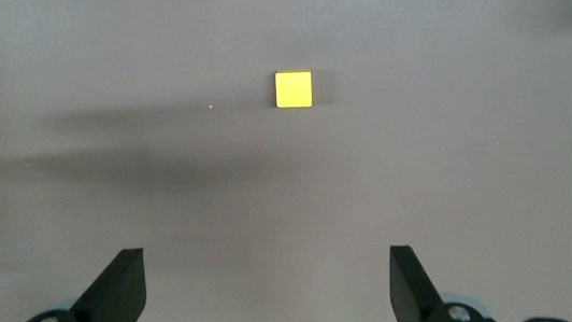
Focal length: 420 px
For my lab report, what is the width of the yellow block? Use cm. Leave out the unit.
5.0
